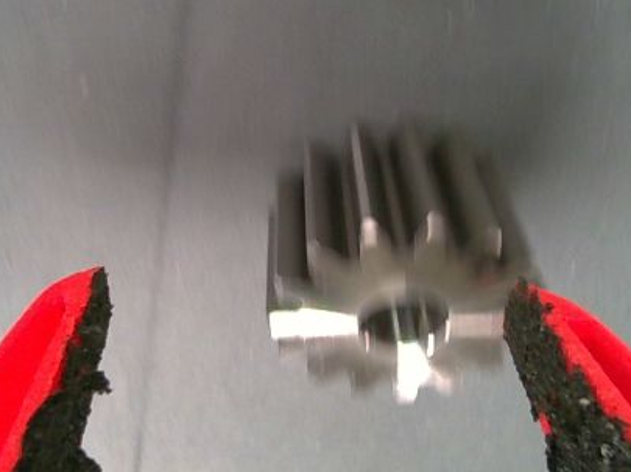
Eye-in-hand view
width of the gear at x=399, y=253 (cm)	5
